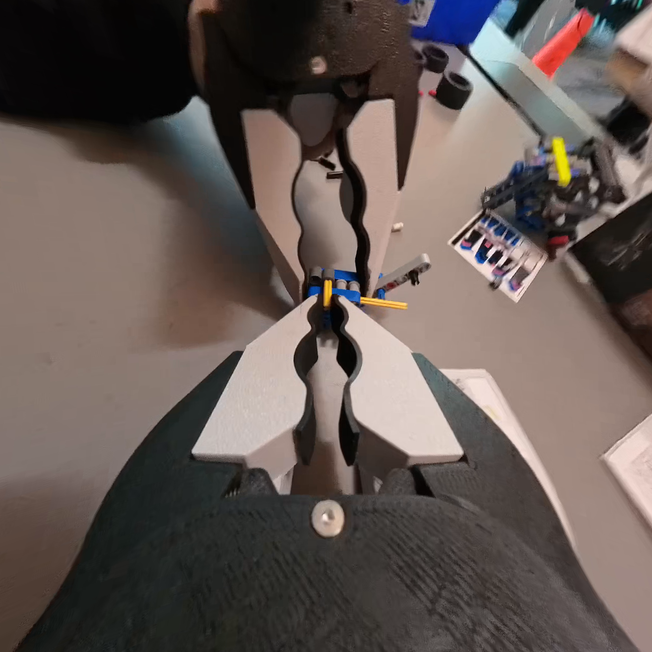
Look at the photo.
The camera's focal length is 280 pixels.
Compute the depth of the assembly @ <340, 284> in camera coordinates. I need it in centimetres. It's 16.5 cm away.
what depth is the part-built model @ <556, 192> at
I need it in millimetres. Roughly 253 mm from the viewpoint.
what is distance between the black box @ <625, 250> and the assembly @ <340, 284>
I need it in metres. ~0.268 m
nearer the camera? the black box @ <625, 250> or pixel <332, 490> Pixel <332, 490>, it seems.
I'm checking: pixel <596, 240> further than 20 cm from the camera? yes
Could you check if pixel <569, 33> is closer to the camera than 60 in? no
